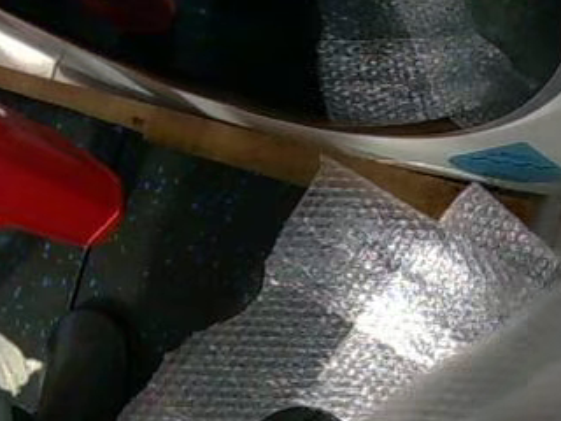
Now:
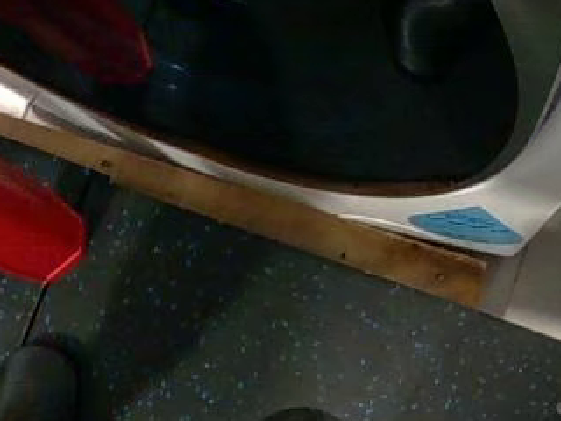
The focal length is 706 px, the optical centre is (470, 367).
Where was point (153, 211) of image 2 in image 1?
[188, 167]
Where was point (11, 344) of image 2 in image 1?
[60, 310]
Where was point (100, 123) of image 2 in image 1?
[129, 78]
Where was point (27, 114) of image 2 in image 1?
[55, 74]
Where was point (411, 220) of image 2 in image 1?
[451, 161]
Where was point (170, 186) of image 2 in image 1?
[203, 140]
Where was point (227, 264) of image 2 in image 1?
[266, 217]
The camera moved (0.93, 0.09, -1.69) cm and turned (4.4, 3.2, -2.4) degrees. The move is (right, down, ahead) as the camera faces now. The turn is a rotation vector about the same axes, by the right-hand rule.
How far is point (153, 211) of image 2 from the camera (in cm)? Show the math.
Same point in image 1: (188, 167)
Lens distortion: small
With the camera's turn undone = (188, 167) rotated by (-4.4, -3.2, 2.4) degrees = (155, 208)
Disparity in y = 208 - 211 = -3 px, too small to triangulate
Depth ≈ 61.7 cm
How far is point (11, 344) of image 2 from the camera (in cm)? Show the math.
Same point in image 1: (60, 310)
Lens distortion: small
With the camera's turn undone = (60, 310) rotated by (-4.4, -3.2, 2.4) degrees = (9, 345)
Disparity in x = 9 - 11 = -2 px, too small to triangulate
Depth ≈ 60.1 cm
